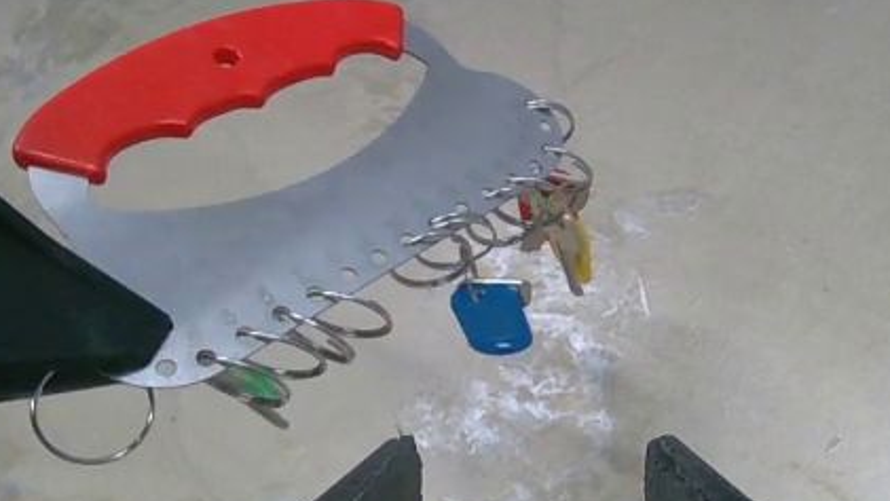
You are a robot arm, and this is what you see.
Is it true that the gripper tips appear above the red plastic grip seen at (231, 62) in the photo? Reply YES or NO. NO.
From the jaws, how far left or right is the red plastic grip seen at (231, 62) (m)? Left: 0.079 meters.
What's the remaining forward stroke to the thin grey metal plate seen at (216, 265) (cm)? 5.8 centimeters.
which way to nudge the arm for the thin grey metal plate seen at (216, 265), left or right Left.
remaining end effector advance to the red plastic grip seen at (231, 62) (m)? 0.122 meters.
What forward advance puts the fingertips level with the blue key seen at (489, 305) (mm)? 86 millimeters.
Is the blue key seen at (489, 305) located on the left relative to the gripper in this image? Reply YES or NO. YES.
